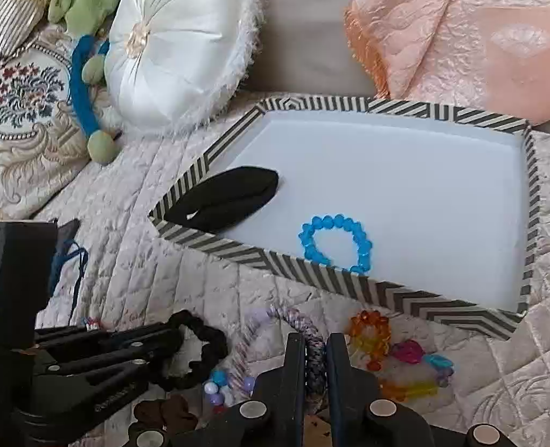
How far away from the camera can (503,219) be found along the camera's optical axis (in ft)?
0.735

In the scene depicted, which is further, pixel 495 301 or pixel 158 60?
pixel 158 60

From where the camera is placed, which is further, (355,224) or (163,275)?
(163,275)

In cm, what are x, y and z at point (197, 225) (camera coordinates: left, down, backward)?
(6.8, 0.1, -29.1)

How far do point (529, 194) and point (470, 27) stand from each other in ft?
0.720

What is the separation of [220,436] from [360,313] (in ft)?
0.560

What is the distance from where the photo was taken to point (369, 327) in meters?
0.200

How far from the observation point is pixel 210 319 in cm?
24.9

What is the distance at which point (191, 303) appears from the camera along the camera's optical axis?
26.8 cm

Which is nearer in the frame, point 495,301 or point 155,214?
point 495,301

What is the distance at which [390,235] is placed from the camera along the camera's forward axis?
250 millimetres

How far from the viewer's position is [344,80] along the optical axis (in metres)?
0.493

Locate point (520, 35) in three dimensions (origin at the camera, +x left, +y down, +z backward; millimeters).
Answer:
(-250, -213, -240)

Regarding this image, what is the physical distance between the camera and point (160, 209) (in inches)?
13.02

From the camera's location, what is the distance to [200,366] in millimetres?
210

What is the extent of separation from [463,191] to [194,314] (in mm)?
252

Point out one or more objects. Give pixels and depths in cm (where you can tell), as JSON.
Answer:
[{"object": "braided grey bracelet", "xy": [312, 343]}, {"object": "striped tray", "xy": [332, 279], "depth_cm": 21.3}]

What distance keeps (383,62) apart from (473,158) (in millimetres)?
196
